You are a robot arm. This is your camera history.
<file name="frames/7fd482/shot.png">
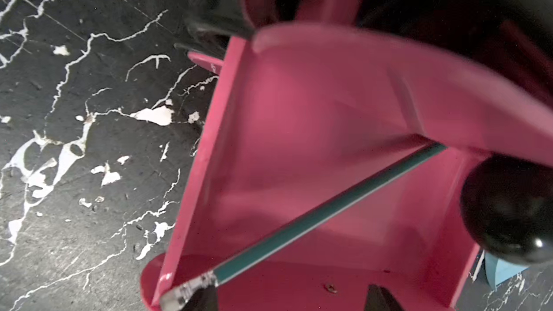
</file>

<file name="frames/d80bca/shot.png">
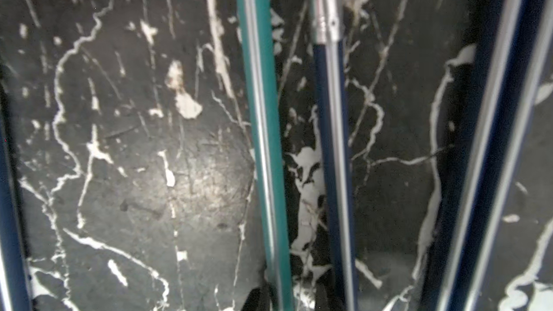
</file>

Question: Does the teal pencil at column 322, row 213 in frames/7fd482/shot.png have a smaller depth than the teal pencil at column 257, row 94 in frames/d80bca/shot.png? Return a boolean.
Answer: False

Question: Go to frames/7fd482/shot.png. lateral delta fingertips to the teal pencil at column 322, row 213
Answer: Right by 0.5 inches.

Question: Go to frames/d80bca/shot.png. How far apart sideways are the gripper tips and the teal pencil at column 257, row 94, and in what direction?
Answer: Left by 0.4 inches.

